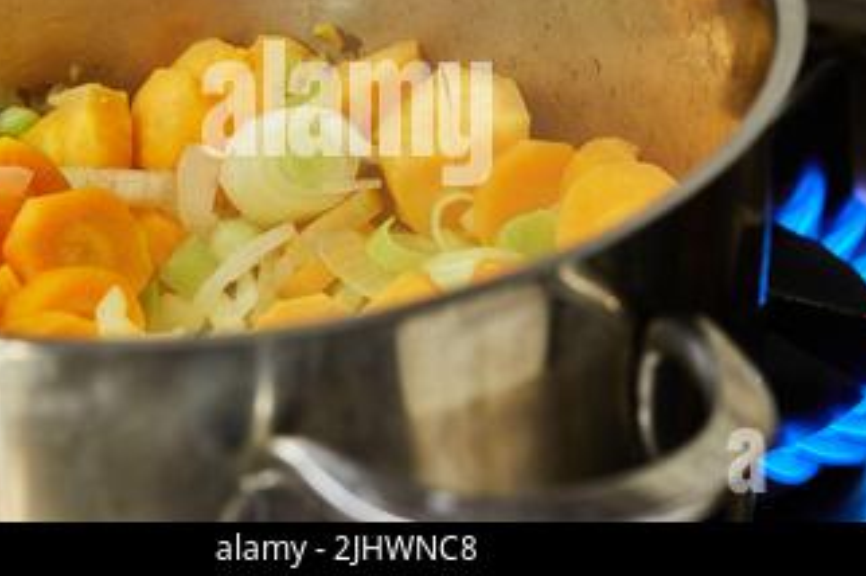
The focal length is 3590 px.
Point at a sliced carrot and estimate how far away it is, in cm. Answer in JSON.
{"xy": [79, 238], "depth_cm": 79.3}
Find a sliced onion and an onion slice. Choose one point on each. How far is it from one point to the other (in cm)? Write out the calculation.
Sliced onion: pixel (291, 165), depth: about 83.2 cm
Onion slice: pixel (127, 184), depth: about 84.4 cm
Offset in the image plane: about 3.9 cm
Depth offset = 84.4 - 83.2 = 1.2 cm
Straight-line distance = sqrt(offset in the image plane^2 + depth offset^2) = sqrt(3.9^2 + 1.2^2) = 4.1 cm
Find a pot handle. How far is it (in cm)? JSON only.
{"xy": [609, 496], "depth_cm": 65.5}
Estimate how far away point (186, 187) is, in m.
0.844
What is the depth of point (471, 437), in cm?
68.1
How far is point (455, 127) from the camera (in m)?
0.838
